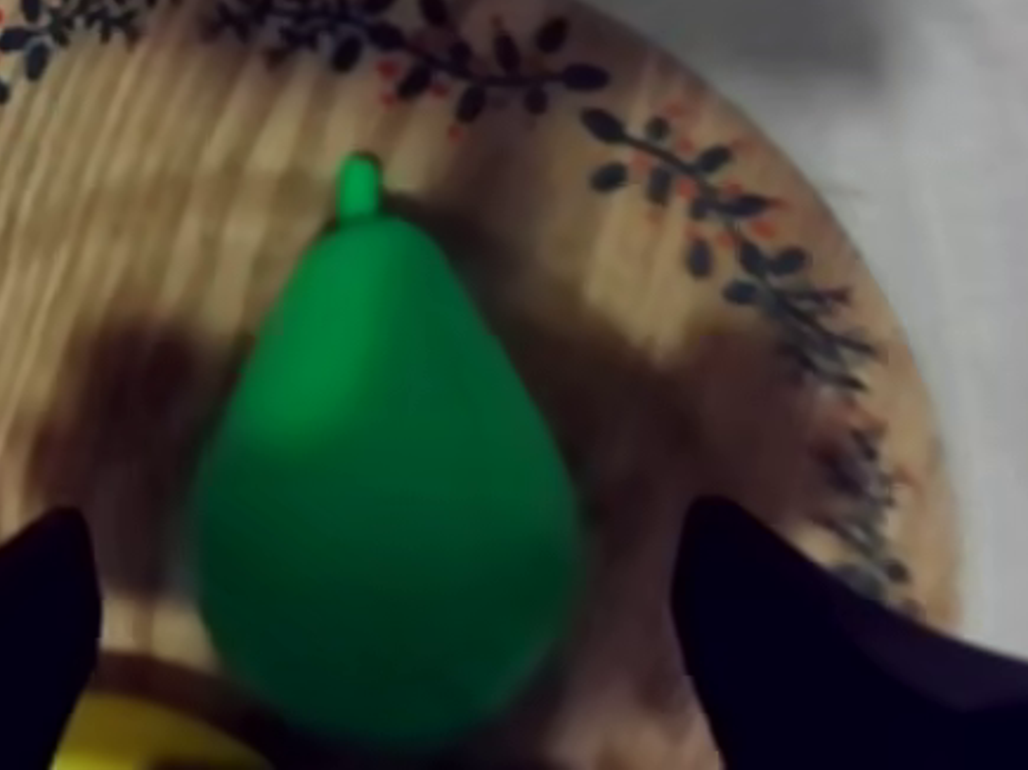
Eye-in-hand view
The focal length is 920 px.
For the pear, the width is 58 mm.
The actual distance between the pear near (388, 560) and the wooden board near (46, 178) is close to 99 mm.
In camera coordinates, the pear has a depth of 125 mm.
